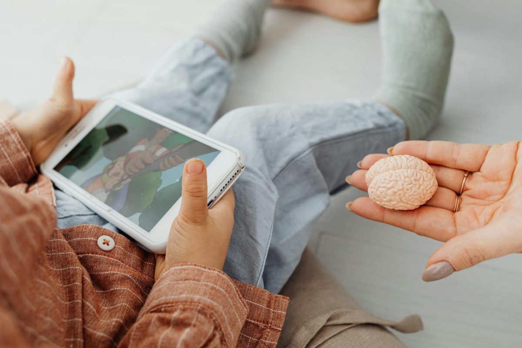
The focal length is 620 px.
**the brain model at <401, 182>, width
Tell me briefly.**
Edge to edge, the brain model at <401, 182> spans 0.052 m.

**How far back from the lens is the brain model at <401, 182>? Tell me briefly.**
In this image, the depth of the brain model at <401, 182> is roughly 0.448 m.

